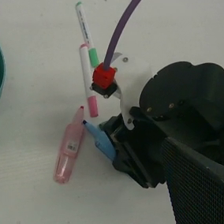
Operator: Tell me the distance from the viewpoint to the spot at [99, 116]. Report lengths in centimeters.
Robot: approx. 47.5 cm
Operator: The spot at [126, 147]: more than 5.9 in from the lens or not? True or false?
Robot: true
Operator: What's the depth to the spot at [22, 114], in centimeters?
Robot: approx. 43.0 cm
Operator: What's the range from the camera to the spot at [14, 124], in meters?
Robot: approx. 0.421 m
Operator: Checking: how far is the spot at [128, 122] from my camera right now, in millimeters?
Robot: approx. 341 mm
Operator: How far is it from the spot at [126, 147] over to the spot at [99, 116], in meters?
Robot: approx. 0.138 m
